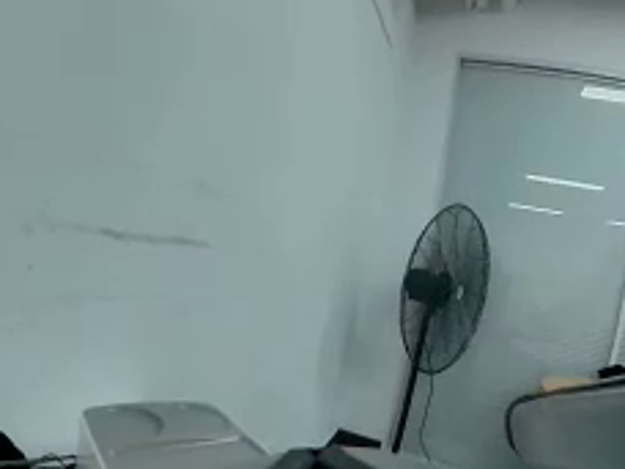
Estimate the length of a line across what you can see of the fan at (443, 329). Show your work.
Actual size ≈ 34.7 cm
Edges: (401, 324), (471, 333)
Size in the image = √((471 − 401)² + (333 − 324)²) = 71 px
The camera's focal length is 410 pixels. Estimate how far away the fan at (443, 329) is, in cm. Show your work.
Distance = focal length × actual size ÷ size in the image = 410 × 34.7 ÷ 71 = 200.4 cm
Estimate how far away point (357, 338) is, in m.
2.315
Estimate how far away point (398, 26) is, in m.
1.997
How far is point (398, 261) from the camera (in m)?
2.264
